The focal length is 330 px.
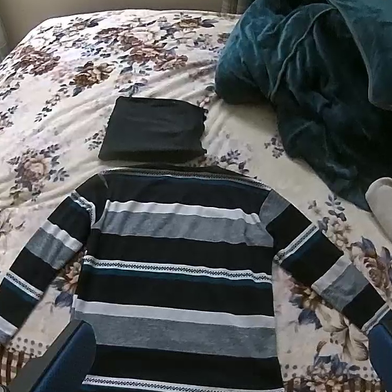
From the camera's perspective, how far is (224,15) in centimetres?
149.4

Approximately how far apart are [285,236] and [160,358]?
430mm

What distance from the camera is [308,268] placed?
0.758 m

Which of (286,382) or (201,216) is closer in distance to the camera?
(286,382)

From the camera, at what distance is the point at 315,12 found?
3.179 feet

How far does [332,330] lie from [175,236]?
0.440 meters

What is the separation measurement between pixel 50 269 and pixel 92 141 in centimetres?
44.8

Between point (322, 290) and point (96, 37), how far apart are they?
4.744 ft

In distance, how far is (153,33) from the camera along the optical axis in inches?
54.75

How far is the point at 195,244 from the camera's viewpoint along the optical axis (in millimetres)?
779

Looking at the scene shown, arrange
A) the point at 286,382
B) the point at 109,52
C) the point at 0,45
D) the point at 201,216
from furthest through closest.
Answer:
the point at 0,45
the point at 109,52
the point at 201,216
the point at 286,382

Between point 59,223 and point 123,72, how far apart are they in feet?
2.298

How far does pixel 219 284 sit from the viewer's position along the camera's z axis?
2.352 ft

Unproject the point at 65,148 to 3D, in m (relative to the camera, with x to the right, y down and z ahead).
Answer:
(-0.423, -0.159, 0.993)

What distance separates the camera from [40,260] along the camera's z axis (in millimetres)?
747

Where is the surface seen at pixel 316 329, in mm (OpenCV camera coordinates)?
(273, 304, 668)

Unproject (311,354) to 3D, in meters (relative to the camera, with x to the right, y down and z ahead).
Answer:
(0.253, 0.351, 0.633)

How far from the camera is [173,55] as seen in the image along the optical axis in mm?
1275

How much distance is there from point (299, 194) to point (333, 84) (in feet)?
1.240

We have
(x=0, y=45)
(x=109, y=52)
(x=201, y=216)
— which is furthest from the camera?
(x=0, y=45)

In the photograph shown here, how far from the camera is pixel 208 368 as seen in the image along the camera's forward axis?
1.980 feet

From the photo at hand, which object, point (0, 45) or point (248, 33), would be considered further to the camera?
point (0, 45)

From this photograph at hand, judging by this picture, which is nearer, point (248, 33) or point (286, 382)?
point (286, 382)
